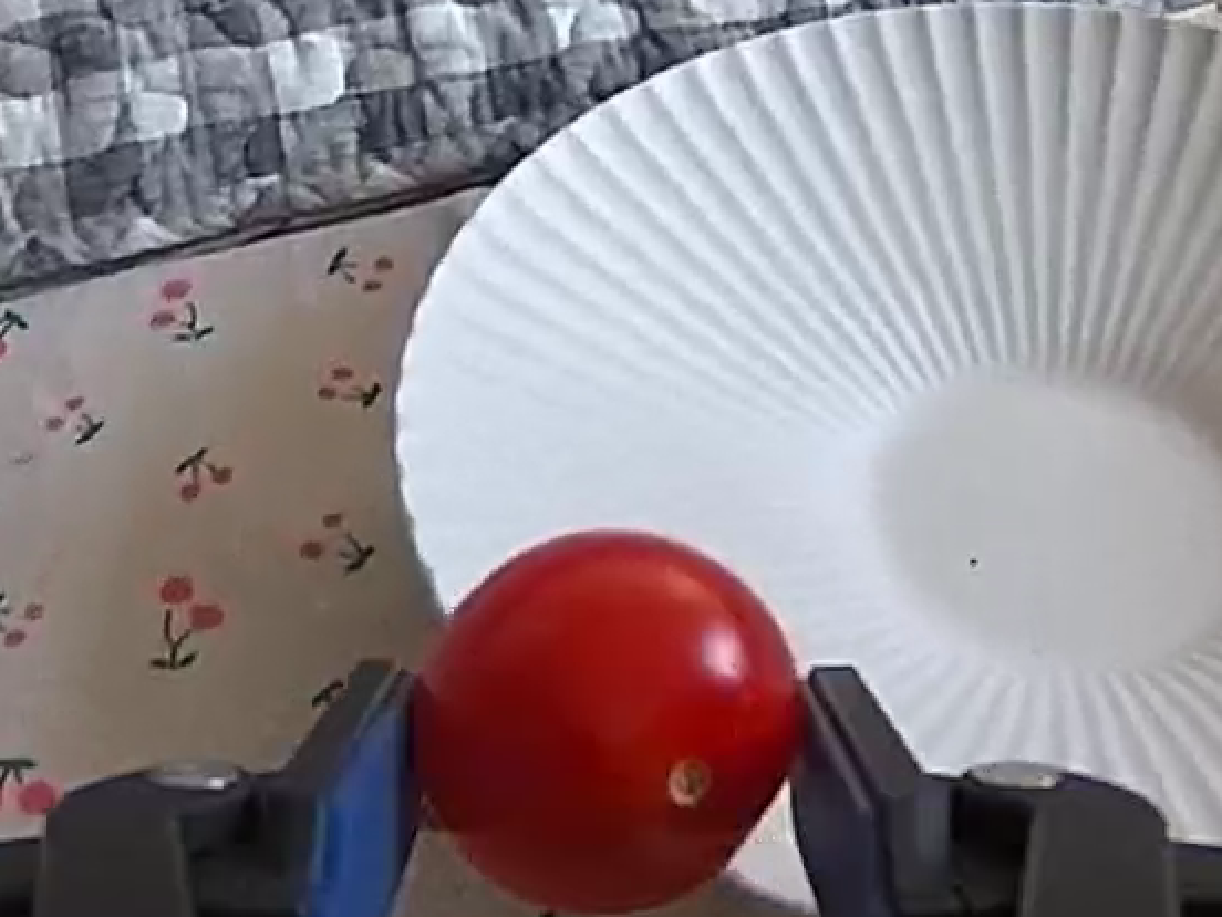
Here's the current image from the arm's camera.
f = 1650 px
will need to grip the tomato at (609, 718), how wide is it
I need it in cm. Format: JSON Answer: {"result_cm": 3}
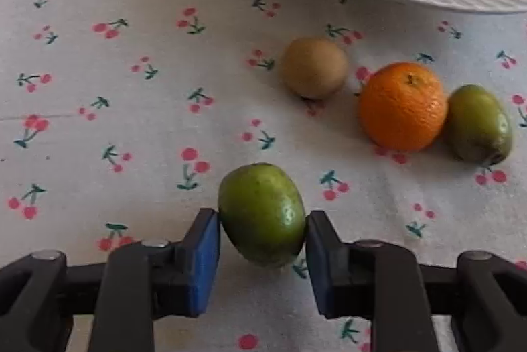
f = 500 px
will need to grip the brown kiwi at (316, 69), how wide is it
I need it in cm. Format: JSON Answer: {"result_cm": 3}
